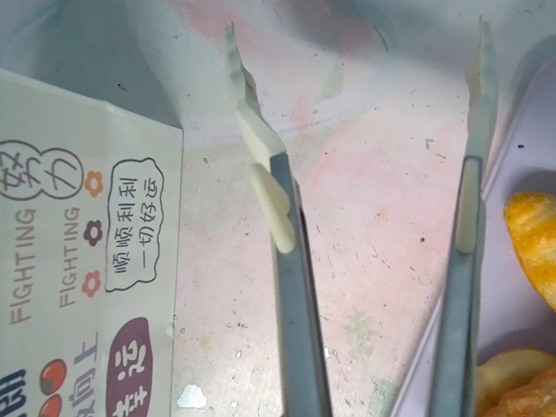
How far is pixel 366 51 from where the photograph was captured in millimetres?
238

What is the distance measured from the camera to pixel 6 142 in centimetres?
17.0

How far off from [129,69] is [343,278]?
0.20m

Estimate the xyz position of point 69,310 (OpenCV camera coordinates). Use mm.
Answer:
(-95, 47, 198)

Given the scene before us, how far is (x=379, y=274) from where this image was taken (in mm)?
238

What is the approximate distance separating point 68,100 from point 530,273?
0.27 metres

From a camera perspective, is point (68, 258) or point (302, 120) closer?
point (68, 258)

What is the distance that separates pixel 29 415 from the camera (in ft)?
0.60

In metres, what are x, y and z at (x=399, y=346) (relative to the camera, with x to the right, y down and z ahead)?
(0.088, 0.093, 0.235)

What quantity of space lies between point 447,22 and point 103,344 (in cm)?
28.0

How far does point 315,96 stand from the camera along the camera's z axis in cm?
24.8

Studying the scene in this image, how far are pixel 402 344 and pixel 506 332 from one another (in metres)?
0.07

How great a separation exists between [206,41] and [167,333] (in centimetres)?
19.3

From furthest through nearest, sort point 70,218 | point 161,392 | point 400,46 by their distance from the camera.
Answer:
1. point 161,392
2. point 400,46
3. point 70,218

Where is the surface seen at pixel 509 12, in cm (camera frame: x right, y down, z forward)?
(15.6, -12.5, 21.1)

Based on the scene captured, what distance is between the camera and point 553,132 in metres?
0.20

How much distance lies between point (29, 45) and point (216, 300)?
20.7 centimetres

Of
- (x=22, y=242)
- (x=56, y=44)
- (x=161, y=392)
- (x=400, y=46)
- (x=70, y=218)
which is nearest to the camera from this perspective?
(x=22, y=242)

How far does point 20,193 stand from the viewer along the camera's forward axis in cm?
17.5

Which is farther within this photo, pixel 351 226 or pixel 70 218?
pixel 351 226

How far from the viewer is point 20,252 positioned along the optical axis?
17.4 centimetres

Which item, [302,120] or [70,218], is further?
[302,120]

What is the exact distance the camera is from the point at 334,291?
247mm
